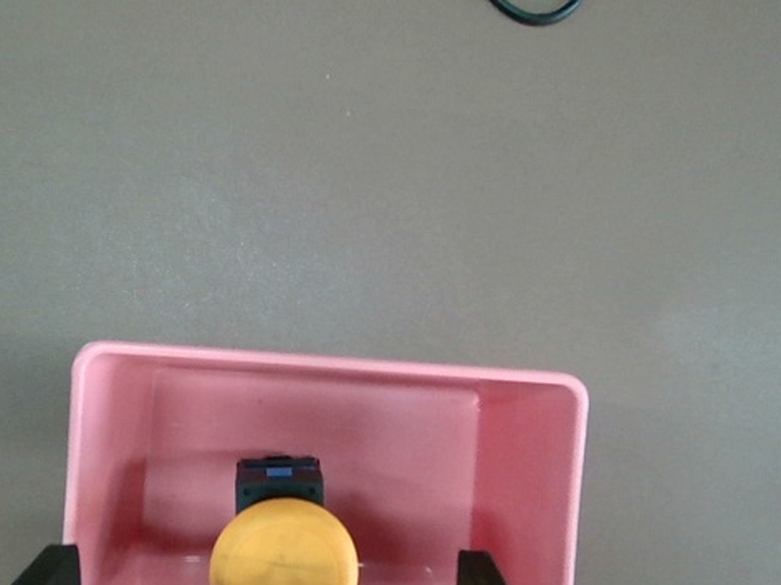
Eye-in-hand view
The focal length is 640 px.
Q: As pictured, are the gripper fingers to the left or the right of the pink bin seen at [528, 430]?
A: left
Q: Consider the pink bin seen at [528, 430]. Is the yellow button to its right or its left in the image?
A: left
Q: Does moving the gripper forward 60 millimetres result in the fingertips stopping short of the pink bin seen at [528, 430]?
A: no
